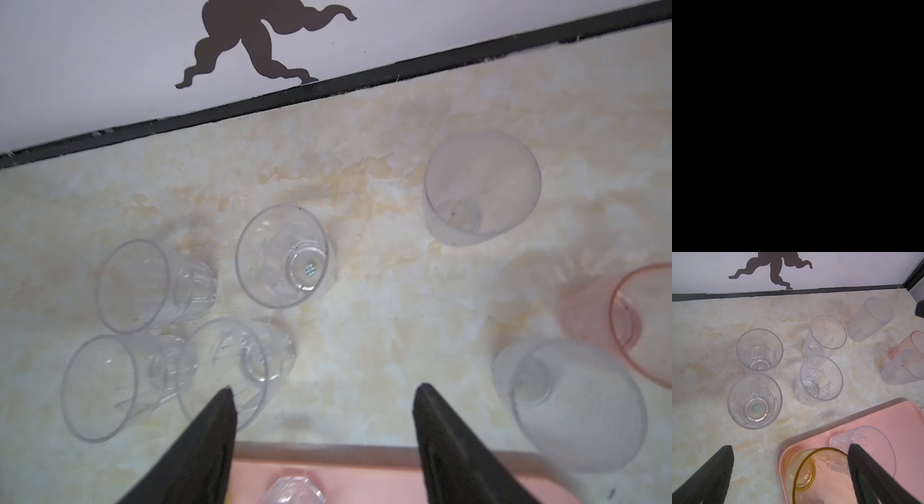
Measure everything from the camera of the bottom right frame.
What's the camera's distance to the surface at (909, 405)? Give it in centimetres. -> It's 39.5 centimetres away.
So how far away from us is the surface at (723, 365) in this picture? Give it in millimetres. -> Approximately 314 millimetres.
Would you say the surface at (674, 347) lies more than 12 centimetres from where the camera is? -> Yes.
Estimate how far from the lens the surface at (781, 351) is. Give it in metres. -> Estimated at 0.263 metres.
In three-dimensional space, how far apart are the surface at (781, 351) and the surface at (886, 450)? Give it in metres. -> It's about 0.239 metres.
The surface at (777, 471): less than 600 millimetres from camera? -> Yes.
